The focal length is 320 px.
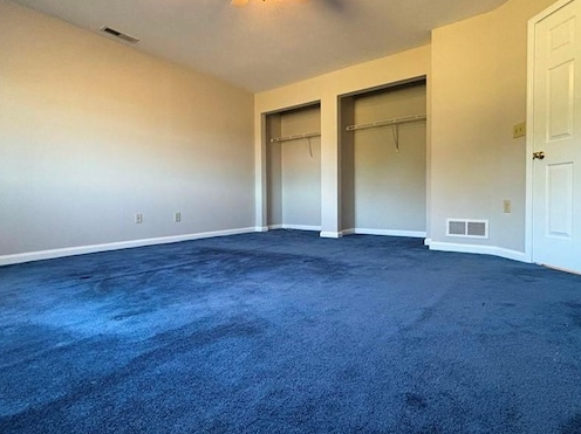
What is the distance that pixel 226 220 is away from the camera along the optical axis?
17.9 ft

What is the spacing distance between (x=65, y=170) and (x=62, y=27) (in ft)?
5.08

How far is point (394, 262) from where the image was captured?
2.96 meters

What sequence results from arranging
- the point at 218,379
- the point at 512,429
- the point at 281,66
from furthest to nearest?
the point at 281,66 > the point at 218,379 > the point at 512,429

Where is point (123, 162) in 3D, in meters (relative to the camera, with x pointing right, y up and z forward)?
(-2.10, 0.71, 4.11)

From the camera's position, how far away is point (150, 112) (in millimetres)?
4353

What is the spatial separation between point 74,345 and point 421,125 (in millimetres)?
4996

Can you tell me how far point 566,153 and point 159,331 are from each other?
10.2 feet

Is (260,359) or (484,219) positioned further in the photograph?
(484,219)

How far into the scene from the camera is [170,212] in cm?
466

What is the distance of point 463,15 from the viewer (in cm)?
321

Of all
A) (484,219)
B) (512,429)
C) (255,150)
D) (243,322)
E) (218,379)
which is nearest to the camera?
(512,429)

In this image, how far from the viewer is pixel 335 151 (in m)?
5.04

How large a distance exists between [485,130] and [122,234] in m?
4.40

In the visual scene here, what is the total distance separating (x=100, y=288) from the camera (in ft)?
7.62

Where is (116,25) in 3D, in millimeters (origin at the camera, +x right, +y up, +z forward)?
(-1915, 2139, 3549)

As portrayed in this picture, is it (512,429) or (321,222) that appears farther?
(321,222)

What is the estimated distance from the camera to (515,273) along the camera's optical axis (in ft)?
7.95

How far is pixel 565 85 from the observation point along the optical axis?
237cm

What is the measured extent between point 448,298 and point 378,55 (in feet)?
12.1

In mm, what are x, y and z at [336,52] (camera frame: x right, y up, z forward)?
(641, 2246, 4183)

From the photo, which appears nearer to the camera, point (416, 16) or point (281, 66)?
point (416, 16)

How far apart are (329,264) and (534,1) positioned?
2.98 m
